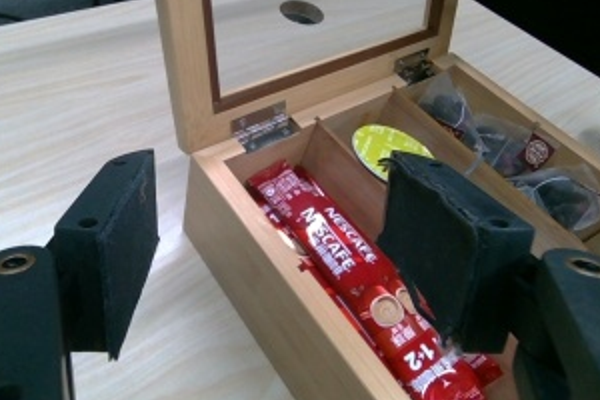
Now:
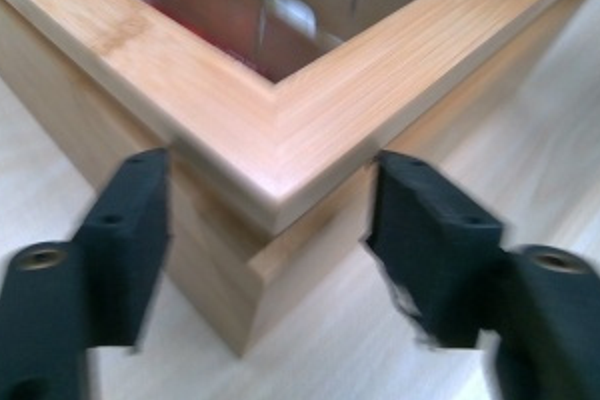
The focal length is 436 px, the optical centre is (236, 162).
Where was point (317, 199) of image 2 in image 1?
out of view
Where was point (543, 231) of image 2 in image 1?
out of view
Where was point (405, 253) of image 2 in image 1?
on the gripper
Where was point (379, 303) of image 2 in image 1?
out of view
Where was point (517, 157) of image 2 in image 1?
out of view
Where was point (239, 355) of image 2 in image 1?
out of view
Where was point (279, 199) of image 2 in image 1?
out of view
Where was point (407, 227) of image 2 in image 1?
on the gripper
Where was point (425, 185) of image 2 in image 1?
on the gripper
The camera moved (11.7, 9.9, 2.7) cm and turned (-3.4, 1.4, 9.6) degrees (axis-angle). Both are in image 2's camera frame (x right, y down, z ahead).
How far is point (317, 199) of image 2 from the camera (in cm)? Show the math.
In image 1: out of view, so can't triangulate
Depth: about 9.1 cm
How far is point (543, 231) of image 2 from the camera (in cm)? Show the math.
In image 1: out of view, so can't triangulate
Depth: about 20.0 cm
